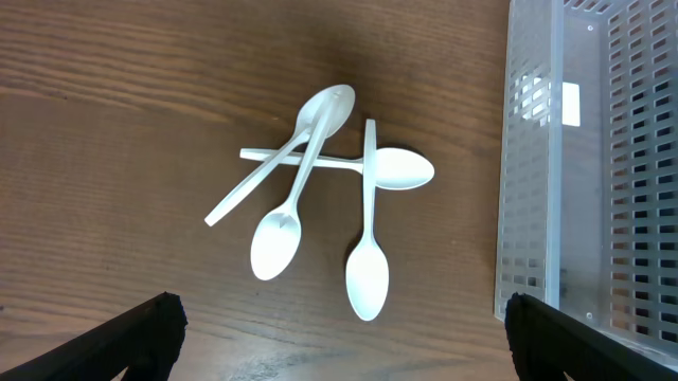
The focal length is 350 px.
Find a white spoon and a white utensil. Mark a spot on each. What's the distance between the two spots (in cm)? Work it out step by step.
White spoon: at (366, 265), depth ≈ 28.5 cm
White utensil: at (314, 107), depth ≈ 30.2 cm
Difference in the image plane ≈ 14.2 cm
Depth difference = 30.2 - 28.5 = 1.7 cm
Total distance = √(difference in the image plane² + depth difference²) = √(14.2² + 1.7²) = 14.3 cm
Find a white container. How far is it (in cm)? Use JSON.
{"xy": [587, 242], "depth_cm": 31.8}
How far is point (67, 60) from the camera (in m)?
0.298
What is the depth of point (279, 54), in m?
0.319
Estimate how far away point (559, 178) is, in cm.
23.4
